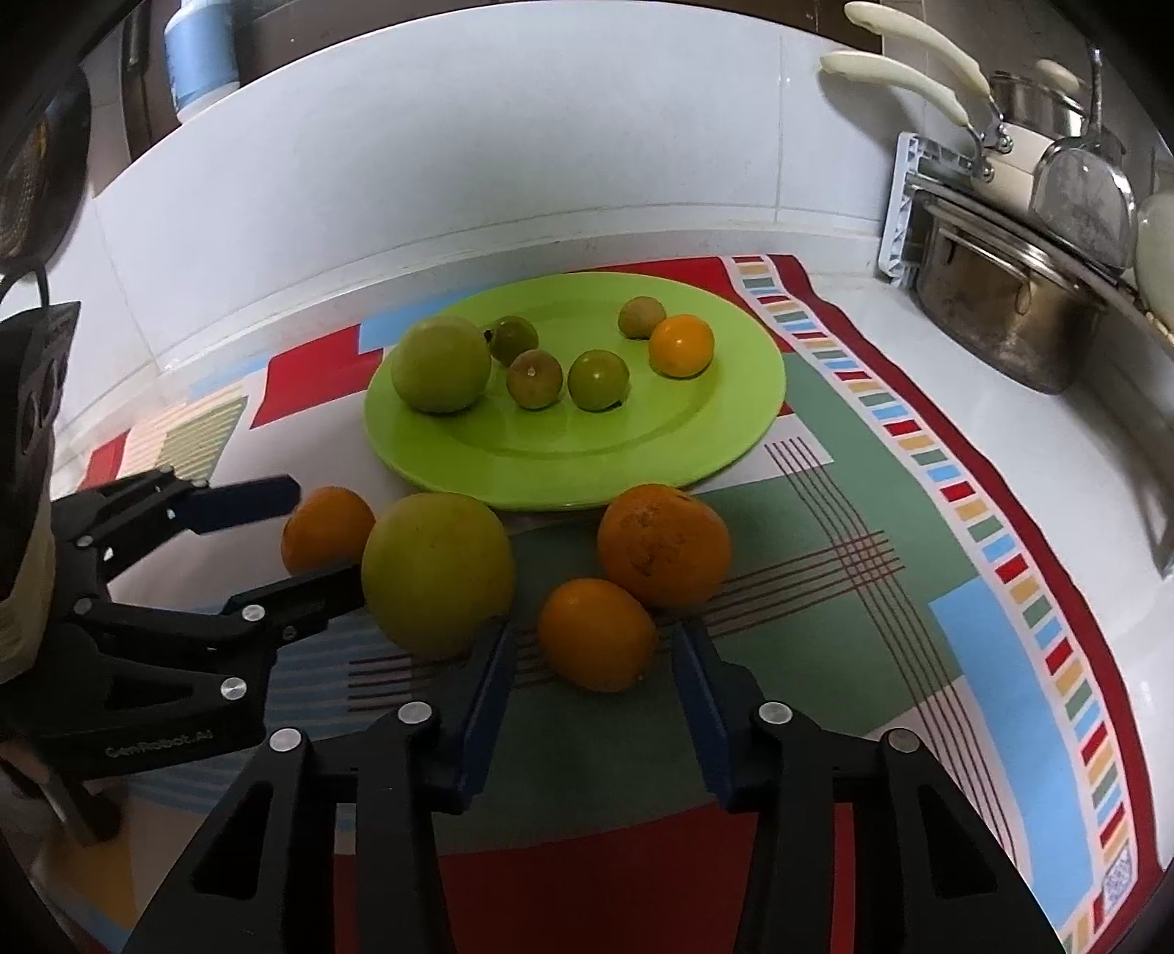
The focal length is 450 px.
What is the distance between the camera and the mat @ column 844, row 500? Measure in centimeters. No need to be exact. Roughly 17 centimeters from the viewpoint.
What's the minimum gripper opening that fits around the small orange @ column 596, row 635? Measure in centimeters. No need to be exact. Something like 3 centimeters.
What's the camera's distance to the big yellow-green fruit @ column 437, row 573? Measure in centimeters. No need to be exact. Around 12 centimeters.
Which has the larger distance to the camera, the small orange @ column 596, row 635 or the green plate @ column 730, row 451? The more distant is the green plate.
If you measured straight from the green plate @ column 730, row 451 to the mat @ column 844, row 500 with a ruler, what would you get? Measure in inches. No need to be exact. 2 inches or so.
